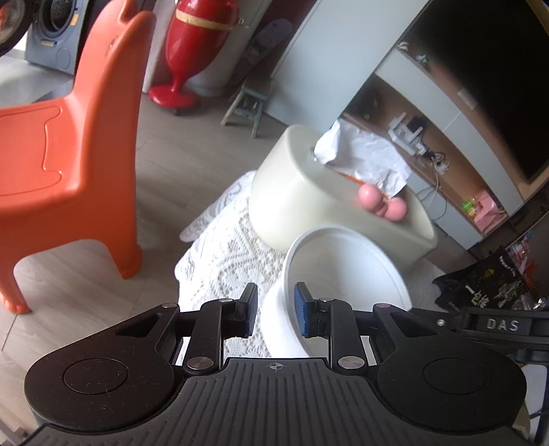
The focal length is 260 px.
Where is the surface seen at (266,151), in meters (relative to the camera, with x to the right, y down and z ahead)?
(-0.042, -0.346, 1.154)

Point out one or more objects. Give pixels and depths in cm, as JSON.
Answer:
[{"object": "cream tub", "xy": [309, 196], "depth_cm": 21.9}, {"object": "white plastic bowl", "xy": [347, 274], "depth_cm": 22.0}]

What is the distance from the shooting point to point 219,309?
92 millimetres

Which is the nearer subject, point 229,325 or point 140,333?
point 140,333

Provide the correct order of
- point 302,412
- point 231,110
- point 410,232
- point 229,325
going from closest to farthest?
point 302,412, point 229,325, point 410,232, point 231,110

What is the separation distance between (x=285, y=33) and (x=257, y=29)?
0.178 metres

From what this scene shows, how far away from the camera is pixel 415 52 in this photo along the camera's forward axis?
1.053 metres

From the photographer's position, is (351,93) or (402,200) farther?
(351,93)

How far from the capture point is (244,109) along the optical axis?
1113mm

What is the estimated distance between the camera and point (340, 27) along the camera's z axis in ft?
3.192

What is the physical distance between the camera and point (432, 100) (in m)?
1.140

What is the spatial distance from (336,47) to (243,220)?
1.246 metres

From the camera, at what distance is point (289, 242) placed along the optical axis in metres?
0.265

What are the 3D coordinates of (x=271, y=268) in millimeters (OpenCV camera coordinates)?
(-3, 44, 269)

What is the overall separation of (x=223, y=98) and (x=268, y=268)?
128.7 centimetres

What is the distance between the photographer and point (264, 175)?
0.850 ft

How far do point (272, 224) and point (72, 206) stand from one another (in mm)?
312

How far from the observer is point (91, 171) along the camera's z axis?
291 millimetres
